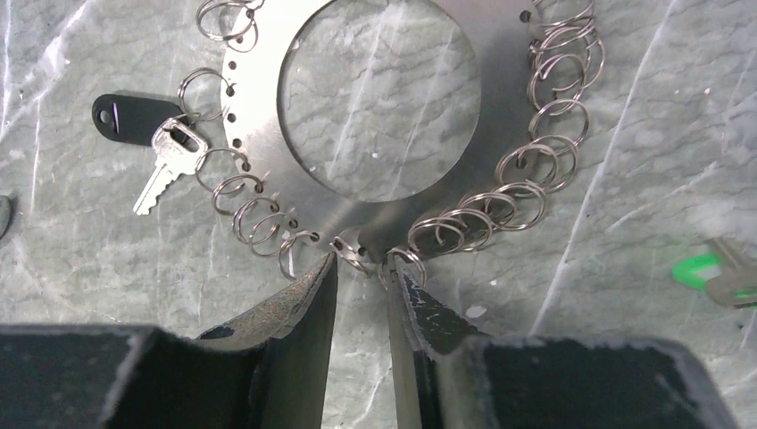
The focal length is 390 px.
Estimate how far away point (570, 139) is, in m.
0.151
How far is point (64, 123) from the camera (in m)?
0.190
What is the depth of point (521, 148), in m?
0.158
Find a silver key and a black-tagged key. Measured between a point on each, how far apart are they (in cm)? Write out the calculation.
Silver key: pixel (177, 158), depth ~ 18.1 cm
Black-tagged key: pixel (127, 116), depth ~ 17.9 cm
Offset in the image plane ~ 3.0 cm
Depth offset = 18.1 - 17.9 = 0.2 cm
Distance = sqrt(offset in the image plane**2 + depth offset**2) = sqrt(3.0**2 + 0.2**2) = 3.0 cm
